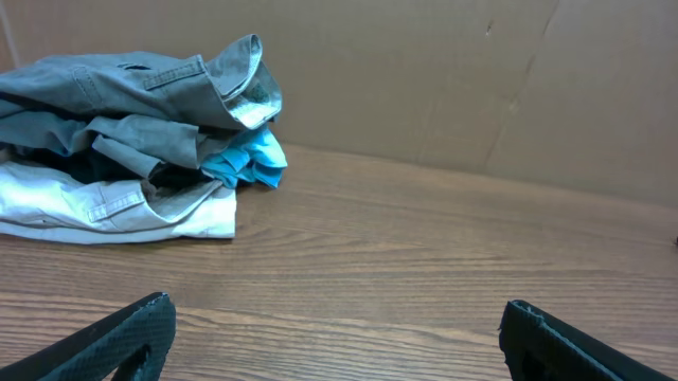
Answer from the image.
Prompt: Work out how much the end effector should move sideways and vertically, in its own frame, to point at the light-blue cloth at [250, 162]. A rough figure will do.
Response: left 11 centimeters, then down 9 centimeters

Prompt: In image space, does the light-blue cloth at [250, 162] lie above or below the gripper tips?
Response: above

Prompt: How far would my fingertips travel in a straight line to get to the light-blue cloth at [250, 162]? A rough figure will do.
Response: 37 centimeters

